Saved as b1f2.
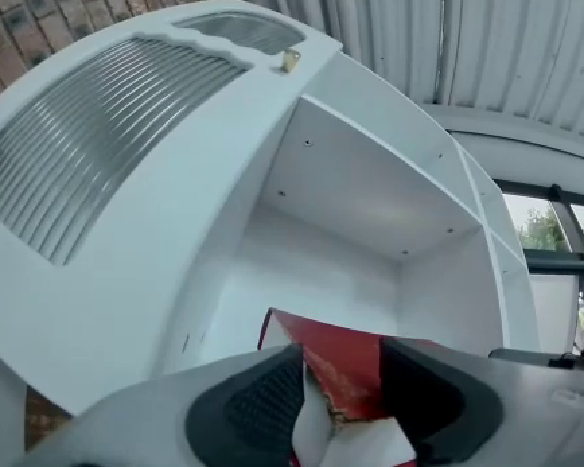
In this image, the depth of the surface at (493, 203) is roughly 484 mm.
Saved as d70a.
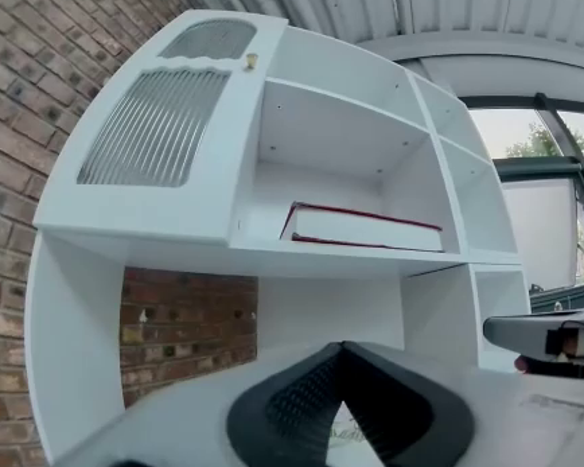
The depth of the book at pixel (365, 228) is 270 mm.
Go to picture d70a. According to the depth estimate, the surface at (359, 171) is 568 mm from the camera.
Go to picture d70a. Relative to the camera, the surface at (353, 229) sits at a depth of 266 mm.
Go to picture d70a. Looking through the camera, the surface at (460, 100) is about 1028 mm away.
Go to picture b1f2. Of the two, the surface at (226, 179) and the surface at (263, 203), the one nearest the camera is the surface at (226, 179).
